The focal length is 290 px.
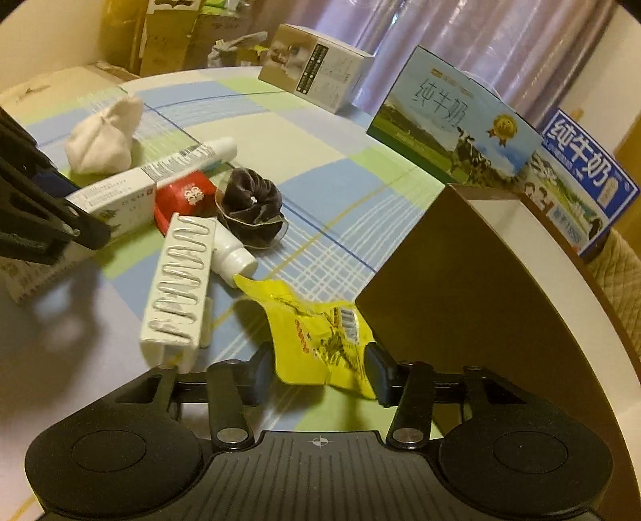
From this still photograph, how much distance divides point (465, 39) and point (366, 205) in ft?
4.35

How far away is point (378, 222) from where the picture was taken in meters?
0.32

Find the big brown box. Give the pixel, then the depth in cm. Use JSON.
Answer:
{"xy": [480, 320], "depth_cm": 15.2}

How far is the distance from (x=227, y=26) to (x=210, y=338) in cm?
132.4

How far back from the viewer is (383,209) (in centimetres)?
34.9

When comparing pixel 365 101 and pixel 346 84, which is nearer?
pixel 346 84

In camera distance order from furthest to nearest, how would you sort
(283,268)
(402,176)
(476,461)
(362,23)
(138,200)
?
(362,23) > (402,176) > (283,268) > (138,200) > (476,461)

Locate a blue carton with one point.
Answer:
[577, 180]

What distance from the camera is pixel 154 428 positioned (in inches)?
2.12

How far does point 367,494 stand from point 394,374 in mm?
54

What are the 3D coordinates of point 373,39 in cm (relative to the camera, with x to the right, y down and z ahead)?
(25.9, -114.6, 109.3)

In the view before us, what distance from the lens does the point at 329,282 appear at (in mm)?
237

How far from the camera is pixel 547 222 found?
287 mm

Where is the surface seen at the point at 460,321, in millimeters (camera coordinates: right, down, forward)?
(83, 26, 163)

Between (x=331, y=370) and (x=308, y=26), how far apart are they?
1.71 m

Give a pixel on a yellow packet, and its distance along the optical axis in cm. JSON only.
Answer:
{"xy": [316, 328], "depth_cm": 16.7}

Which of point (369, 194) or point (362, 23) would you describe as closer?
point (369, 194)

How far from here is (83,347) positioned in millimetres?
125

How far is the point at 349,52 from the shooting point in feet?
1.39

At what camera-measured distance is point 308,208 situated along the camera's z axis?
0.29 meters
